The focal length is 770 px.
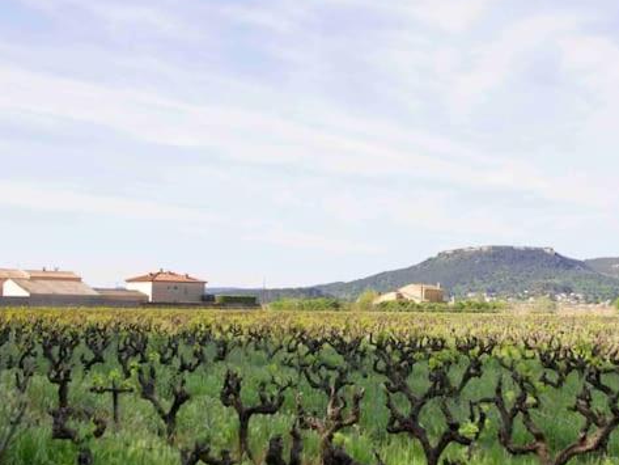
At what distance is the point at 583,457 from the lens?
986cm

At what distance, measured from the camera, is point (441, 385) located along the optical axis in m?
13.4

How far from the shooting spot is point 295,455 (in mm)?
5908

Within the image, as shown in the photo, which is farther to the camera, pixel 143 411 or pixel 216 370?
pixel 216 370

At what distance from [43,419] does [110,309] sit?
163 ft

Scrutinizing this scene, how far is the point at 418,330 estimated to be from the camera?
34.9m

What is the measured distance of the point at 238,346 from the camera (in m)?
26.5

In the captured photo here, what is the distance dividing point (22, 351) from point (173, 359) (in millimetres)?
3752

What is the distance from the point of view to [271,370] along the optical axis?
54.4ft

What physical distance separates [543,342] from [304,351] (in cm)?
922

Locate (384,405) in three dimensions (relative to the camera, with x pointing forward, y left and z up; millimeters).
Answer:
(13672, -1333, -3090)

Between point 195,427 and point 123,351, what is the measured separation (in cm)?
1054

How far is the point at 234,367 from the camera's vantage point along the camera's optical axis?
19.6 metres

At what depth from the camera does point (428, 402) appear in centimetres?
1459

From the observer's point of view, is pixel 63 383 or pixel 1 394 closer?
pixel 1 394

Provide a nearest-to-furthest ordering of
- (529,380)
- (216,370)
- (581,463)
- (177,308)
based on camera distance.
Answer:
(581,463)
(529,380)
(216,370)
(177,308)

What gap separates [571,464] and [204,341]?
18.4 meters

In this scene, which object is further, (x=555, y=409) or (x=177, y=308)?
(x=177, y=308)

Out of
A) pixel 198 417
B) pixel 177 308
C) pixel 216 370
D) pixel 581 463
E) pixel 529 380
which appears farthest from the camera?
pixel 177 308

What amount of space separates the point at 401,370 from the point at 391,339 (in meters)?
7.79

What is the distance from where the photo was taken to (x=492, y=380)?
1754 cm

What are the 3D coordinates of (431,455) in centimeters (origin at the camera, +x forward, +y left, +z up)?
(776, -124, -226)

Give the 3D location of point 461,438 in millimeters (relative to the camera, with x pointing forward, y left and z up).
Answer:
(7877, -1564, -2122)
